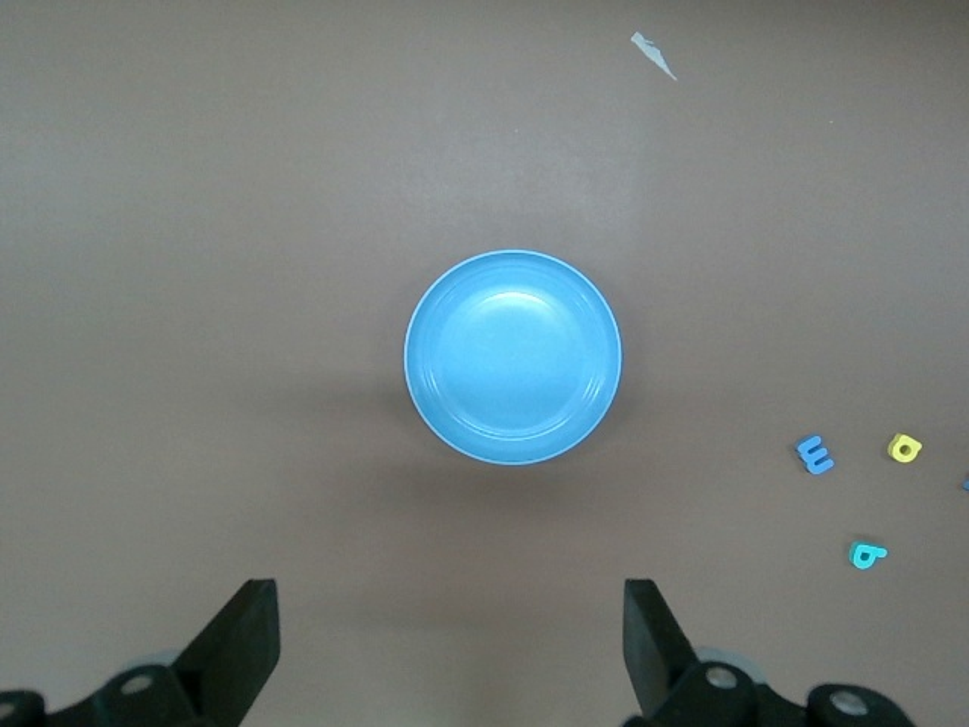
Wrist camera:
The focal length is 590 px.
Operator: Give the along-axis distance from the fingertip plane to the round mid-blue shallow plate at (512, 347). Round it.
Robot: Roughly 15 inches.
Operator: What would it take, sideways and vertically, for the arm to point at the round mid-blue shallow plate? Round it.
Robot: Right 1 inch, up 2 inches.
